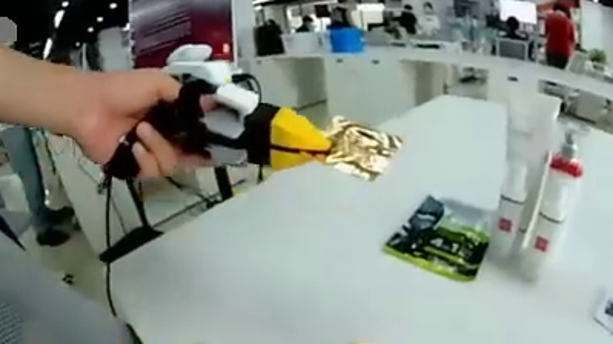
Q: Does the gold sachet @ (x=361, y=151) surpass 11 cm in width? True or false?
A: False
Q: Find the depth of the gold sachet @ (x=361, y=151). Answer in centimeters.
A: 24.1
